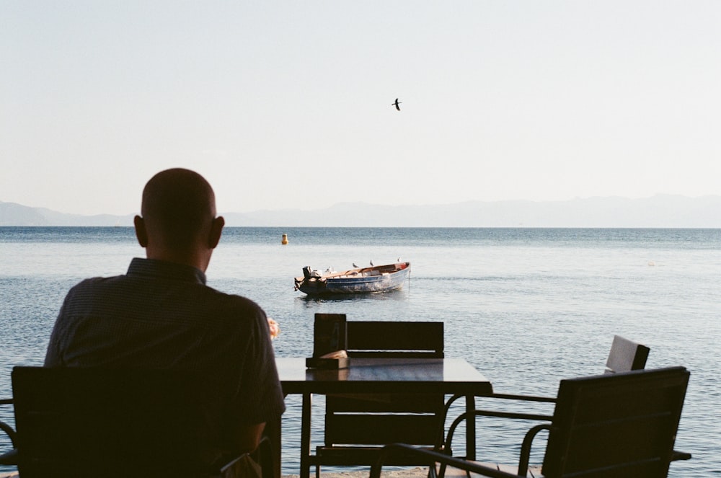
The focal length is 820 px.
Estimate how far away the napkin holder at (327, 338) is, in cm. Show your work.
Edge pixels: (327, 313), (327, 370)
Physical size: about 23.7 cm
Apparent size = 370 - 313 = 57 px
Distance = focal length * physical size / apparent size = 820 * 23.7 / 57 = 340.9 cm
